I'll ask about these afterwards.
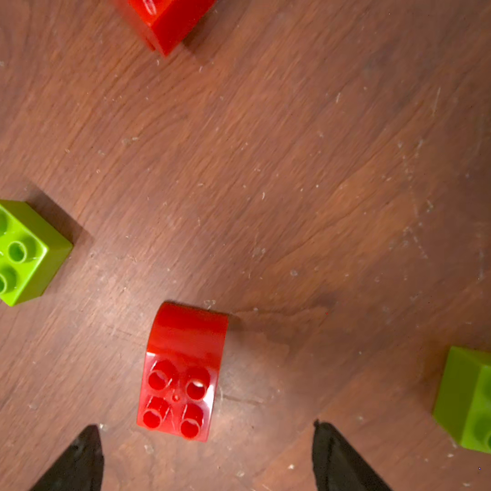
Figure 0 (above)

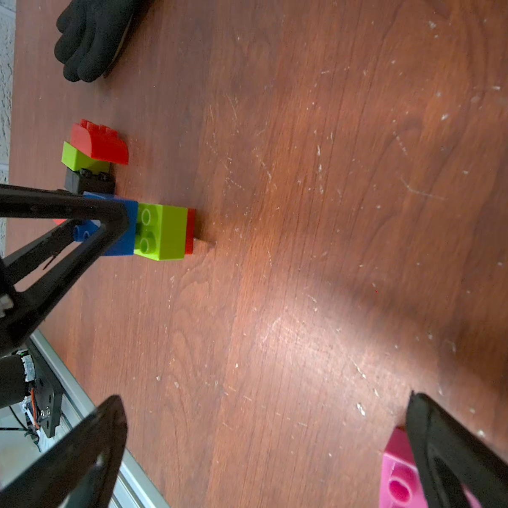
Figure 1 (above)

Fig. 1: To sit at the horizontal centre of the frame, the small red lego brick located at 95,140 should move right.
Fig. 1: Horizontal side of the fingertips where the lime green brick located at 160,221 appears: left
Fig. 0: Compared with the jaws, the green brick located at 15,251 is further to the left in the image.
